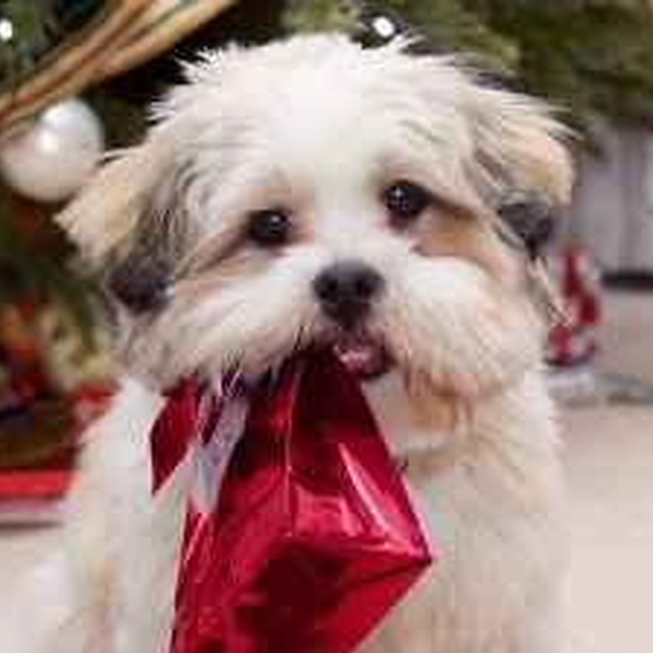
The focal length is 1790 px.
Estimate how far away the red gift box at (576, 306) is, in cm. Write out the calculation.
Endpoints: (573, 245), (575, 366)
Real size ≈ 21.6 cm
Size in pixels = √((575 − 573)² + (366 − 245)²) = 121 px
Distance from the camera = focal length × real size ÷ size in pixels = 1790 × 21.6 ÷ 121 = 319.5 cm
